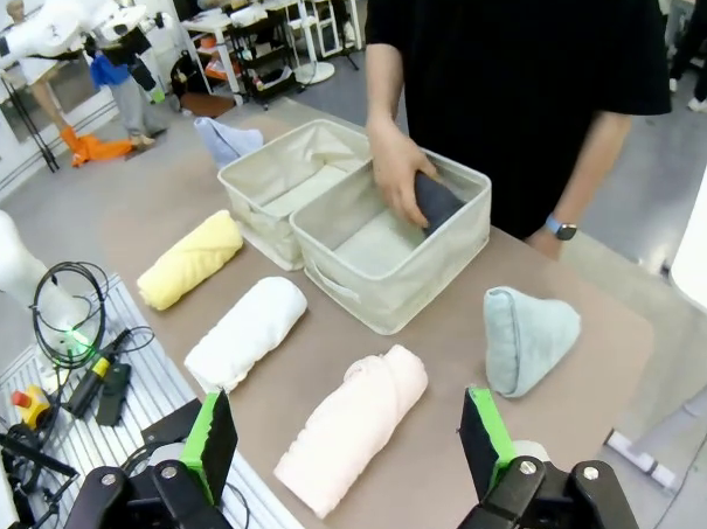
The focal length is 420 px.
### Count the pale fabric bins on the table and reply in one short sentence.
There are two pale fabric bins.

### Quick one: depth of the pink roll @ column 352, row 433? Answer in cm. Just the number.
49

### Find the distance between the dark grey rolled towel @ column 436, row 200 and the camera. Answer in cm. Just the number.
69

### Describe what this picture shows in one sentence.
A person in a black T-shirt reaches into one of two pale fabric bins on a brown table, with several rolled or folded cloths around them and a gripper's green-tipped jaws in the foreground.

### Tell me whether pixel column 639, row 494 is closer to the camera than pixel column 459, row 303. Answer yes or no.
No

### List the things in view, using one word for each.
Table, bins, towels, person, watch, gripper, cables, floor

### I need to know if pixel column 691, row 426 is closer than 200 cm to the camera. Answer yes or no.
Yes

